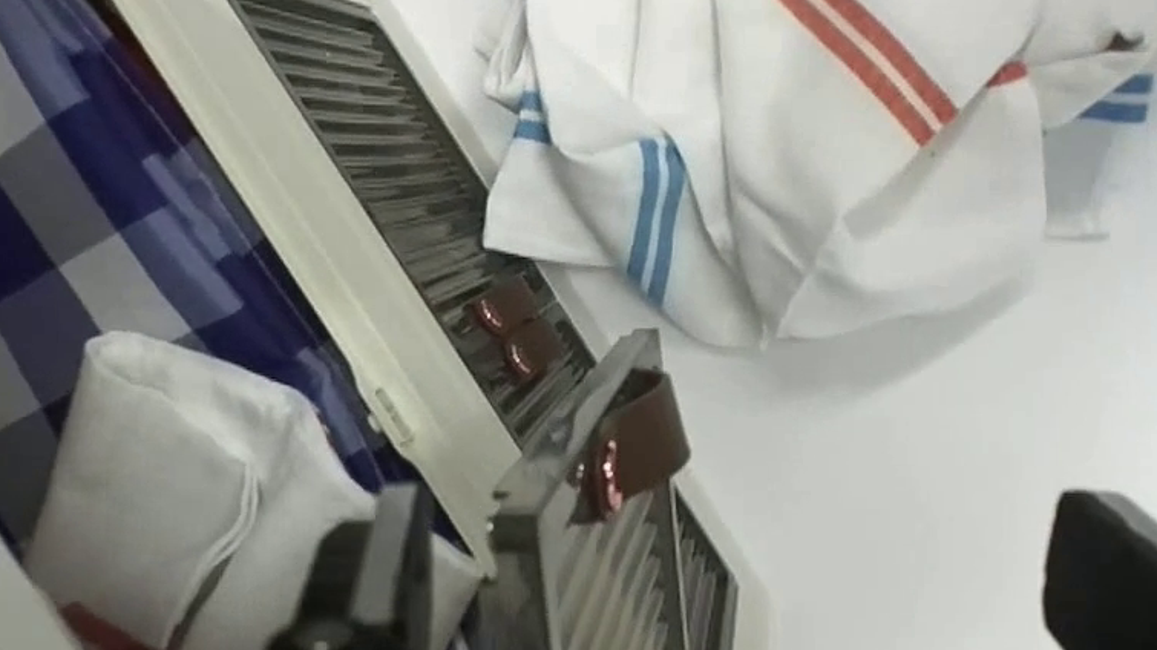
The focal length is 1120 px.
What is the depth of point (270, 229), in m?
0.388
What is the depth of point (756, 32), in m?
0.570
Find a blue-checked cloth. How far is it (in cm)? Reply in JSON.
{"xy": [2, 192], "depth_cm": 39.7}
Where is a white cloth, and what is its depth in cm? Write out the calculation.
Pixel: (198, 494)
Edges: (118, 626), (259, 377)
Span in pixels = √((259 - 118)² + (626 - 377)²) = 286 px
Real span ≈ 9.7 cm
Depth = focal length × real span / span in pixels = 1120 × 9.7 / 286 = 38.0 cm
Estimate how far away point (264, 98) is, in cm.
43.5
